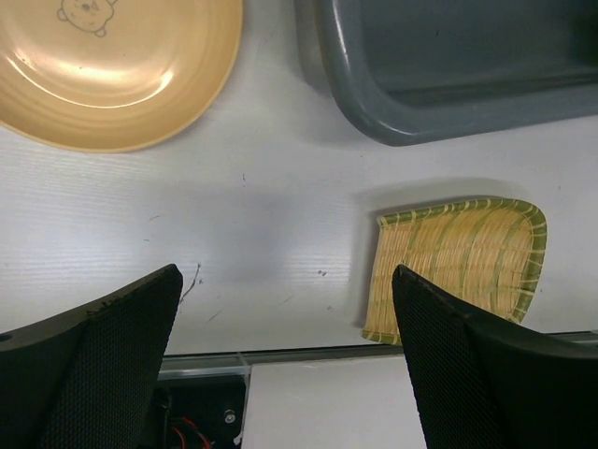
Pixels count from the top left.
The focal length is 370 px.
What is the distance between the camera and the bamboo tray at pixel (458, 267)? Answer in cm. 40.0 centimetres
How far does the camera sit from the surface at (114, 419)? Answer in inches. 3.7 inches
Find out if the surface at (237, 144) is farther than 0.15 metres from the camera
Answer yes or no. Yes
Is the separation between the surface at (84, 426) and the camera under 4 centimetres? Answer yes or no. No
